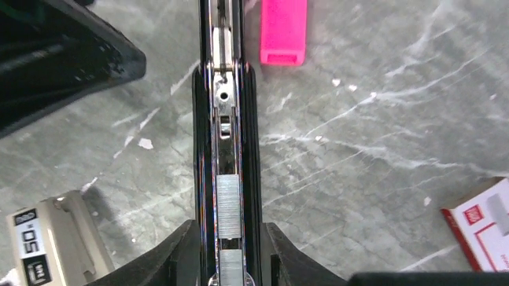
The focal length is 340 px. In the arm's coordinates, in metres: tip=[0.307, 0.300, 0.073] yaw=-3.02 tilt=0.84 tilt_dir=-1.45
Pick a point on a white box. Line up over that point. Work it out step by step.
White box: at (486, 216)
Where the gripper would land: (232, 220)
Offset right in the picture ≈ 0.150 m
Offset up in the picture ≈ 0.000 m
Picture right, in the arm's axes = (cos(yaw), sin(yaw)) = (cos(-3.02), sin(-3.02)) = (-0.993, -0.121)
Picture up, in the arm's axes = (-sin(yaw), cos(yaw)) = (0.121, -0.993)
Move = offset right × picture right + offset up × picture up = 0.150 × (-0.993, -0.121) + 0.000 × (0.121, -0.993) = (-0.149, -0.018) m
Target = tip + move = (0.307, 0.300) + (-0.149, -0.018) = (0.158, 0.282) m
Length of the move = √((-0.149)² + (-0.018)²) = 0.150 m
Lined up already (within 0.02 m)? 0.150 ≥ 0.02, so no
